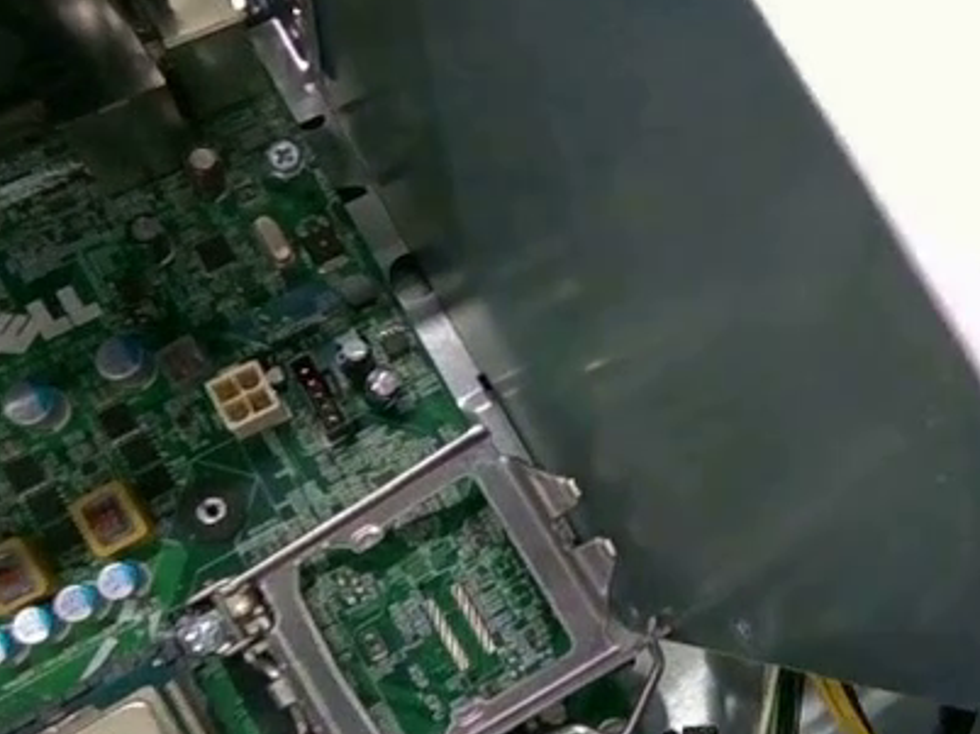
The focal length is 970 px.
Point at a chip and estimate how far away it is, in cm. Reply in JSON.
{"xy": [113, 523], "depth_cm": 16.8}
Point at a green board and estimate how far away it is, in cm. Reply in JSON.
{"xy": [162, 262], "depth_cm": 18.5}
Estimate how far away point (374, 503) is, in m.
0.171
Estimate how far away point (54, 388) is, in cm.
17.5
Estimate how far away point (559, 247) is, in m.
0.119
